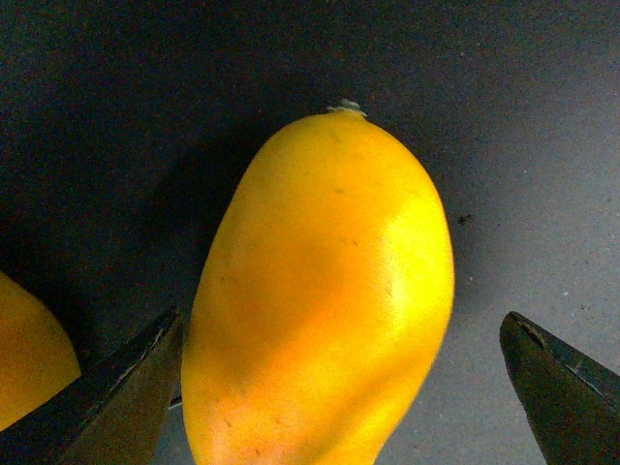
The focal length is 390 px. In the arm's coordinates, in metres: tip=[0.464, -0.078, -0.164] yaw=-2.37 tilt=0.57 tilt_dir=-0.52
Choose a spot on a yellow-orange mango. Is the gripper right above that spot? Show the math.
Yellow-orange mango: at (320, 281)
Spot straight below the gripper: (340, 323)
Offset right in the picture ≈ -0.002 m
Offset up in the picture ≈ 0.013 m
Picture right, in the arm's axes = (cos(yaw), sin(yaw)) = (cos(-2.37), sin(-2.37)) = (-0.717, -0.697)
Picture up, in the arm's axes = (-sin(yaw), cos(yaw)) = (0.697, -0.717)
Move = offset right × picture right + offset up × picture up = -0.002 × (-0.717, -0.697) + 0.013 × (0.697, -0.717) = (0.010, -0.008) m
Target = tip + move = (0.464, -0.078) + (0.010, -0.008) = (0.474, -0.086) m
Distance to move = √(0.010² + (-0.008)²) = 0.013 m
Lined up (within 0.02 m)? 0.013 < 0.02, so yes
